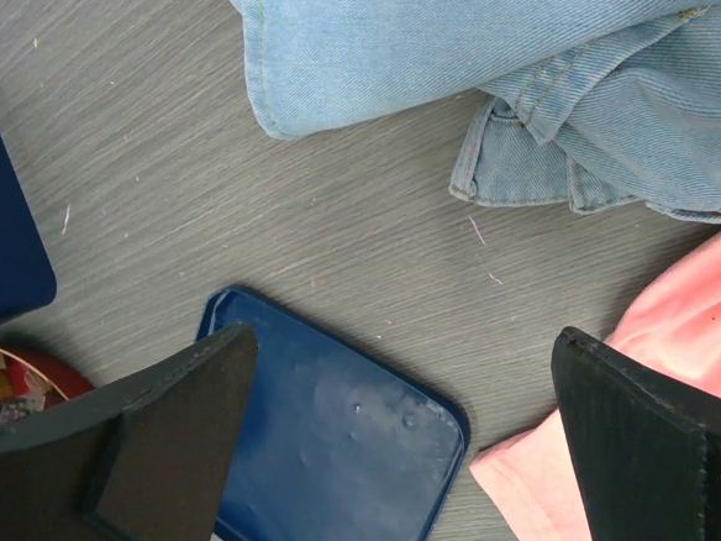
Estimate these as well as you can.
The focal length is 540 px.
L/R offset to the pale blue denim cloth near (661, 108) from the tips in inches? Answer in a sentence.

Compared with the fingertips, the pale blue denim cloth sits off to the side by 3.1 in right.

